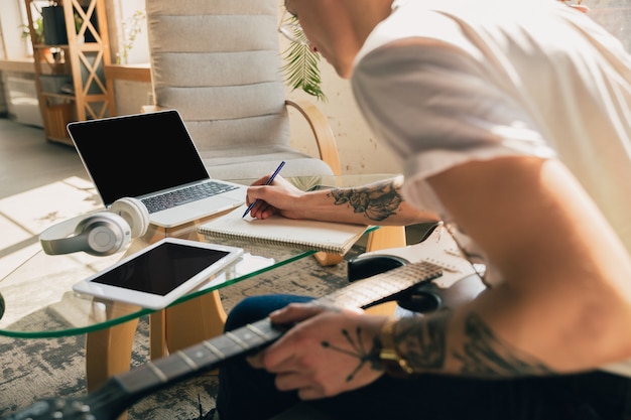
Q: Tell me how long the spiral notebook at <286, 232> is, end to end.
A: Around 0.25 m.
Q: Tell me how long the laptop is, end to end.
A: Around 0.36 m.
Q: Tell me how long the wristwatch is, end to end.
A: Around 0.06 m.
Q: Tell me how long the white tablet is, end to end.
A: Around 0.25 m.
